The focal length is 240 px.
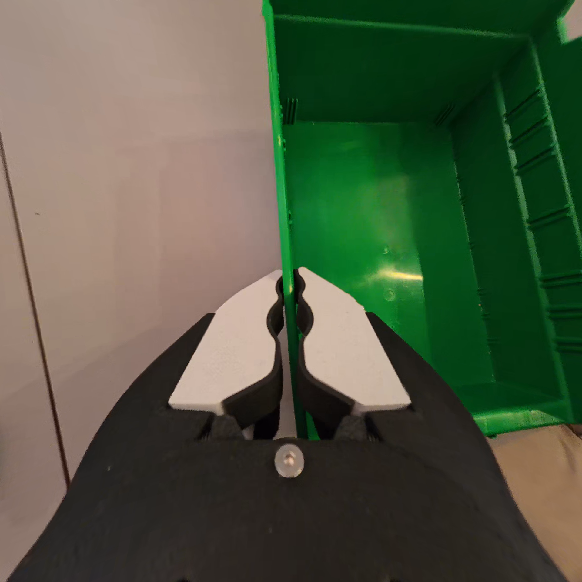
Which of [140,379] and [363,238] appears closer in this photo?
[140,379]

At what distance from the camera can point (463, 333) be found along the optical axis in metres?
0.229

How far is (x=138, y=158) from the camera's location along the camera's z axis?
0.809 ft

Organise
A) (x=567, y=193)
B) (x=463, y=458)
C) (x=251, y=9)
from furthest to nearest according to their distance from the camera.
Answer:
(x=251, y=9)
(x=567, y=193)
(x=463, y=458)

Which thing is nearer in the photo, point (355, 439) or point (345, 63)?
point (355, 439)

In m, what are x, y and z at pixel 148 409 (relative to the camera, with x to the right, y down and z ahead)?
(-0.036, 0.030, 0.062)

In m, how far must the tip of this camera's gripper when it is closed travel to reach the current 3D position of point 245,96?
0.231

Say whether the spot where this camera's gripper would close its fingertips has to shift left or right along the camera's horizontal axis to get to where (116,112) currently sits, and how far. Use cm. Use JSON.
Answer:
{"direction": "left", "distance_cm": 18.1}

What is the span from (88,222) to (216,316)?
0.770 ft

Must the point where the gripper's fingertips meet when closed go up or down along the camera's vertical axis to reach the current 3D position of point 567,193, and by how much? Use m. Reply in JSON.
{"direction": "up", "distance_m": 0.057}

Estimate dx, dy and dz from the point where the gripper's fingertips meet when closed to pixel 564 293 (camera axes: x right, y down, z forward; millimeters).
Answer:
(194, 12, 31)

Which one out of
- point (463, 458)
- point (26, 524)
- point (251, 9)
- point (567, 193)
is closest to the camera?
point (463, 458)

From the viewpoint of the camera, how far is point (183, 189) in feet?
0.799

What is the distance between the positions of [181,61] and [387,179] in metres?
0.253

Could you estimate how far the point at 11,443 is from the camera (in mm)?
217

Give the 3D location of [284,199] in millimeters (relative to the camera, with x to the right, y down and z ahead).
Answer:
(-3, -46, 124)

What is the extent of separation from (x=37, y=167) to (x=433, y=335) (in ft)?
1.376

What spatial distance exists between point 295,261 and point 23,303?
25.9cm

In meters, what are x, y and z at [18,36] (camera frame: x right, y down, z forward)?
(-0.290, -0.272, 0.261)

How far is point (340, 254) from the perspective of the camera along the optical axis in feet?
0.744

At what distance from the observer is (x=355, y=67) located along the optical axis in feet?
0.633

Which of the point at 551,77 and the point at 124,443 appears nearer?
the point at 124,443

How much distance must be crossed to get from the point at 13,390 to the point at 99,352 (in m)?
0.084

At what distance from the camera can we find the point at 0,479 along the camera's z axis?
21.4cm

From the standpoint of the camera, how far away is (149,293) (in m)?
0.230

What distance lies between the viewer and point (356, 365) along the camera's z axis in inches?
2.89

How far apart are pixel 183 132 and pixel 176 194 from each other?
6.8cm
